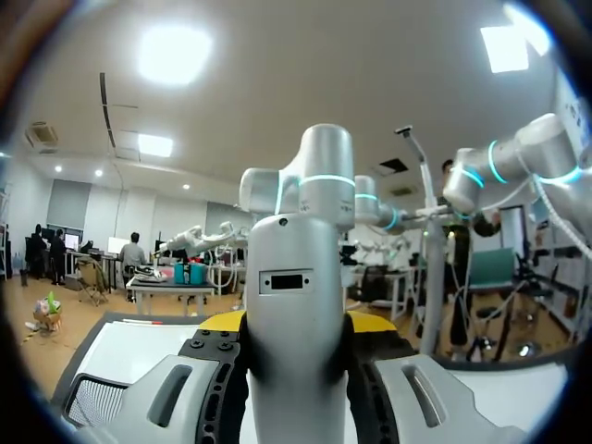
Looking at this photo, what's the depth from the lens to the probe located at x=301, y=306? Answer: Roughly 0.08 m
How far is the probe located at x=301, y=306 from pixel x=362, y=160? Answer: Roughly 3.37 m
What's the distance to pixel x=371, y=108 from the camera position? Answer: Roughly 1.84 m
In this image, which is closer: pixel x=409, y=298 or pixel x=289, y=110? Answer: Pixel x=289, y=110
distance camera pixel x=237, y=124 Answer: Roughly 2.21 m
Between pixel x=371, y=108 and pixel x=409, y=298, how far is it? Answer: Roughly 3.13 m
